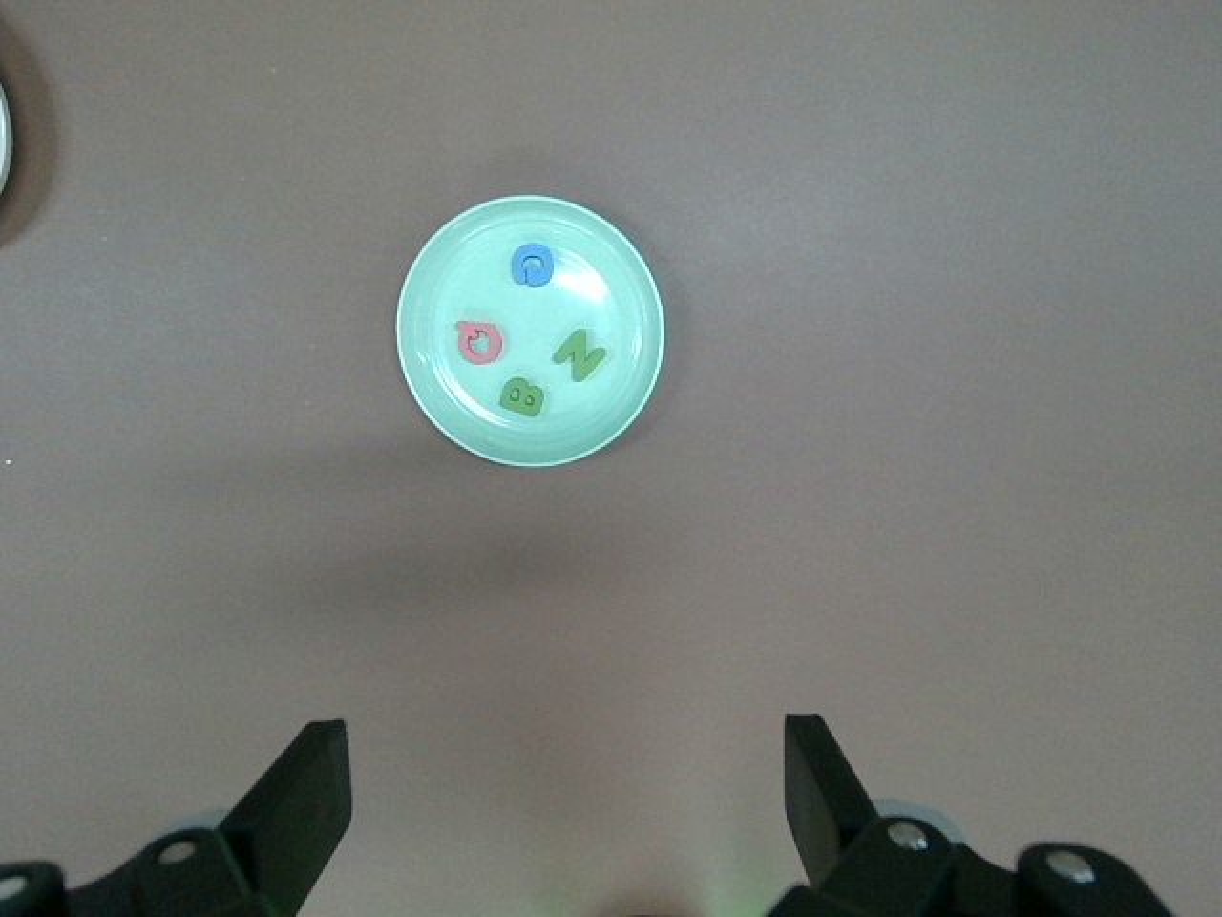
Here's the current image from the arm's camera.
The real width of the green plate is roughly 199 mm.
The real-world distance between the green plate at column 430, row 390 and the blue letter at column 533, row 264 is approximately 123 mm.
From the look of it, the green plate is 561 mm from the camera.
